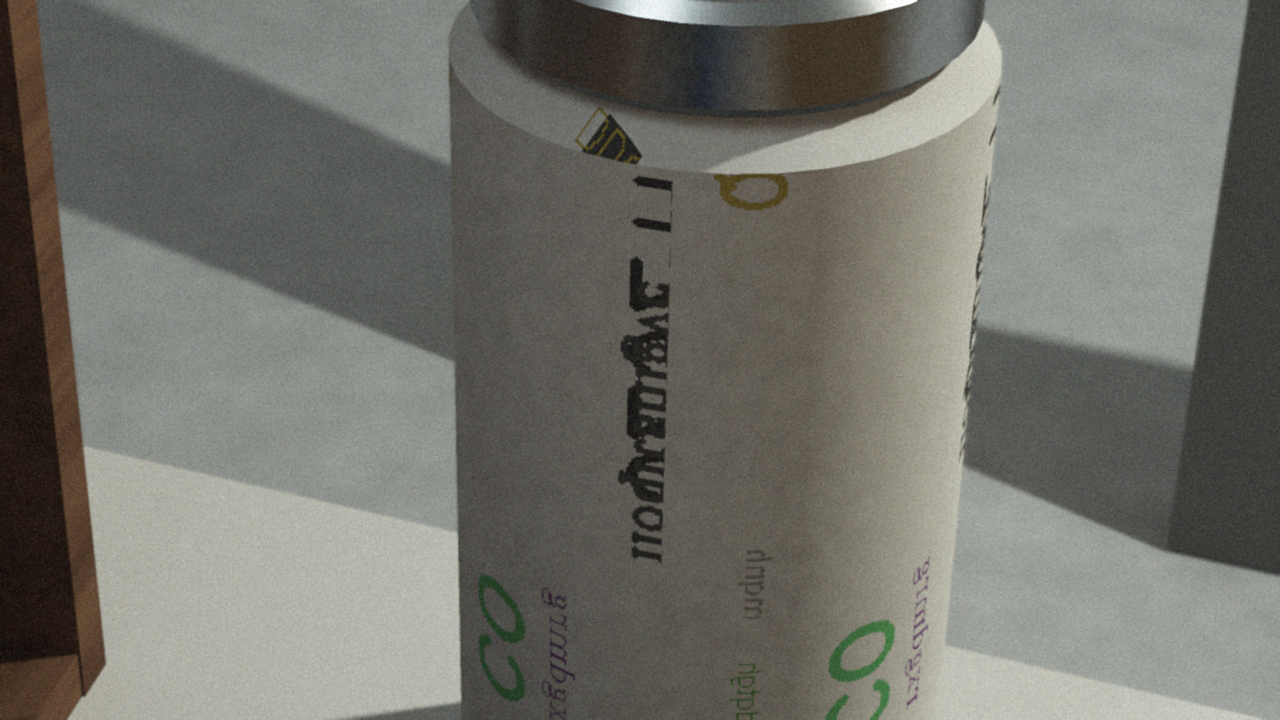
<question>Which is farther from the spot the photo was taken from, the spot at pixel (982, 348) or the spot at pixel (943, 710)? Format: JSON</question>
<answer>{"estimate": "spot at pixel (982, 348)"}</answer>
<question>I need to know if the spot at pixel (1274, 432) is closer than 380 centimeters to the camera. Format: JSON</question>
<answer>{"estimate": true}</answer>
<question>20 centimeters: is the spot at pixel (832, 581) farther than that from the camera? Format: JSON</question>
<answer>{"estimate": true}</answer>
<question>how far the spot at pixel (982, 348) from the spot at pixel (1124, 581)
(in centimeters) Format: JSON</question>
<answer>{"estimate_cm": 29.1}</answer>
